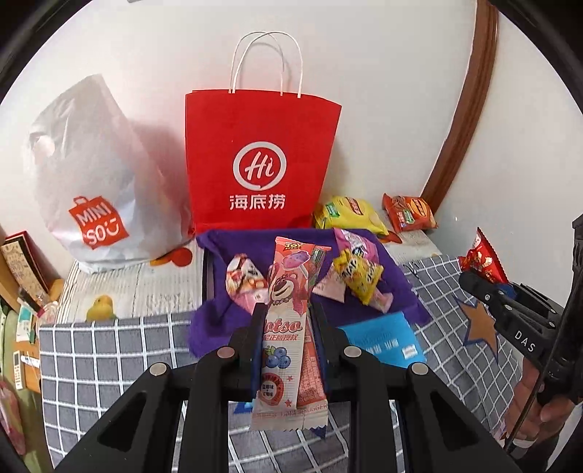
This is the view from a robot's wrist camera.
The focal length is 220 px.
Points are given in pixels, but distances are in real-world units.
* **d(the spot at pixel 298,237, the spot at pixel 282,106):** 0.239 m
* **greater camera distance (the spot at pixel 310,144, the spot at pixel 282,106):** the spot at pixel 310,144
* **depth reading for the spot at pixel 461,239:** 0.549 m
* **distance camera to the spot at pixel 465,359:** 0.277 m
* **the spot at pixel 220,338 camera range:** 0.243 m
* **distance from the spot at pixel 461,239 to the spot at pixel 465,359:** 0.426 m
* **the spot at pixel 298,237 range from camera:** 0.424 m
